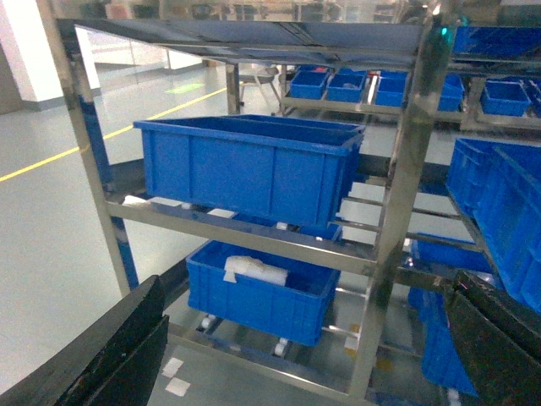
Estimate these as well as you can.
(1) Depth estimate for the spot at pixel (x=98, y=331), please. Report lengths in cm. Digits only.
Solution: 7.6
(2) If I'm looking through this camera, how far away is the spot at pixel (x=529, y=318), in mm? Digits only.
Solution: 75
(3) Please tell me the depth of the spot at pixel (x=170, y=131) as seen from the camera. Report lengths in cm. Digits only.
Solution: 73.4
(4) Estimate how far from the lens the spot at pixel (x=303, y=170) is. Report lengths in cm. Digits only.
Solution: 66.4
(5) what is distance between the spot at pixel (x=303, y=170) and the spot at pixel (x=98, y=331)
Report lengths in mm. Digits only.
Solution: 604
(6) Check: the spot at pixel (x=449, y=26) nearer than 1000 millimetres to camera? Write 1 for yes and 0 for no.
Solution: 1
